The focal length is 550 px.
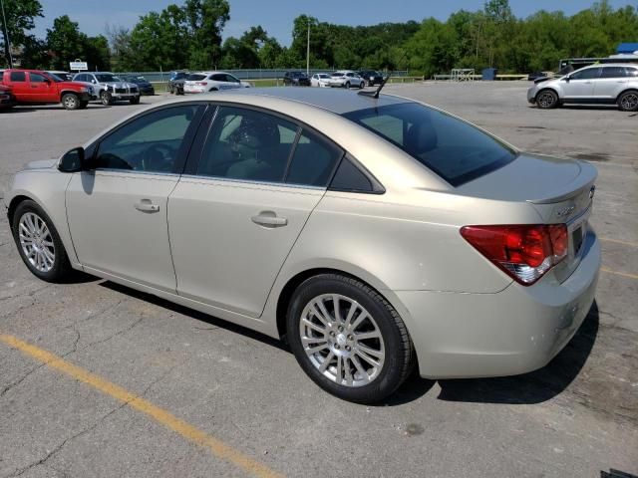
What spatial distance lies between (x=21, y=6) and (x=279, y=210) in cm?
7883

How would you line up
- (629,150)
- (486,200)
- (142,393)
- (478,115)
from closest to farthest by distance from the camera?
1. (486,200)
2. (142,393)
3. (629,150)
4. (478,115)

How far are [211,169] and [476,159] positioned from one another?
5.16 feet

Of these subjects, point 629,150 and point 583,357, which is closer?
point 583,357

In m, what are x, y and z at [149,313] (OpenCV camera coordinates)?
(-1.27, 0.56, 4.12)

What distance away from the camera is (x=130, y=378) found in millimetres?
3258

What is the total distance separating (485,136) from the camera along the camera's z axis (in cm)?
370

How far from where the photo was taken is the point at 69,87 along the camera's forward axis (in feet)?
85.1

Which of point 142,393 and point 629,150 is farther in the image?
point 629,150

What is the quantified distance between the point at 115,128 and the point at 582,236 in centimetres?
315

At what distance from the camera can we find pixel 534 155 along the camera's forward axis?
363cm

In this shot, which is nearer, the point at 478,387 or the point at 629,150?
the point at 478,387

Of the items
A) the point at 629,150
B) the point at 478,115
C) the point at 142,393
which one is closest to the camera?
the point at 142,393

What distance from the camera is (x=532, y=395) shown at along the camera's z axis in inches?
120

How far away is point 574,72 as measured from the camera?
878 inches

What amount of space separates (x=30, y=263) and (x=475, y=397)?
12.5ft

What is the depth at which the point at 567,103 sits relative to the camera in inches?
894

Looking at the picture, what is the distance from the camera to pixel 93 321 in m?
4.00

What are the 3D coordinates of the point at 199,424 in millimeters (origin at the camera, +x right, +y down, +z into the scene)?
(-614, 958, 2838)

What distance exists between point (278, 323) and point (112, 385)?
103cm

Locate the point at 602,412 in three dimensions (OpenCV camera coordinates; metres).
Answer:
(1.48, 0.91, 2.87)

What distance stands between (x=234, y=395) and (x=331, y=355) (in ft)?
1.95

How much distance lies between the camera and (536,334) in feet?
8.23
